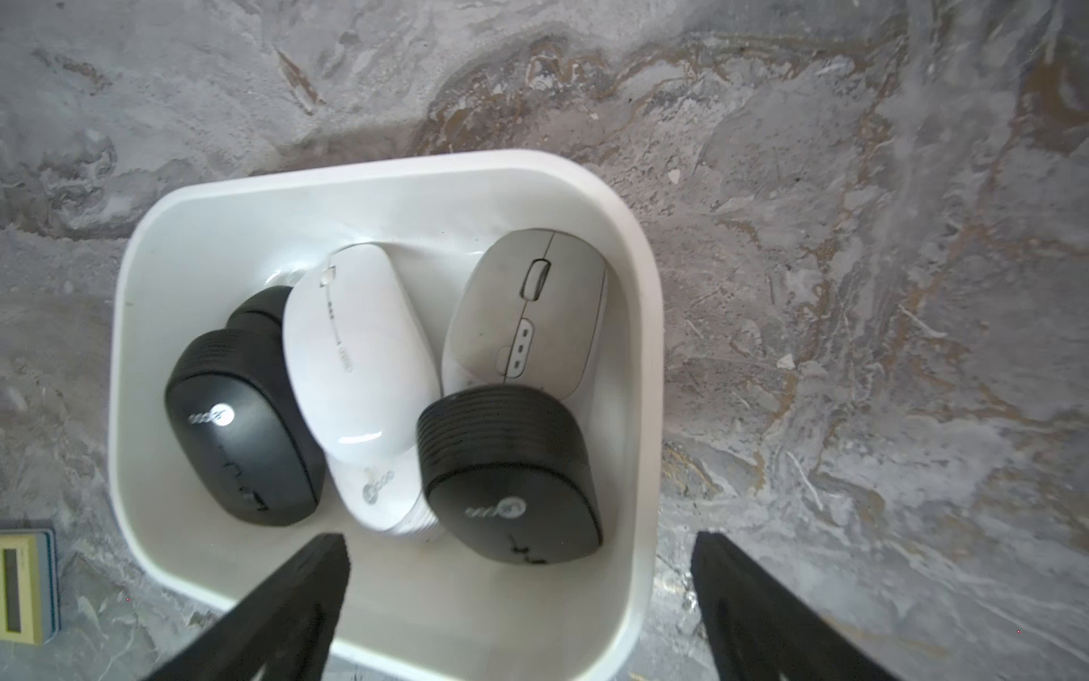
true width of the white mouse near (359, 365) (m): 0.057
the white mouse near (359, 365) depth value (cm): 15.6
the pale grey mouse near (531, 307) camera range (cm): 15.1
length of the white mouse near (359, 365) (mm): 116
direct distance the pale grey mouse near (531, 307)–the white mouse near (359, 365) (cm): 7.4
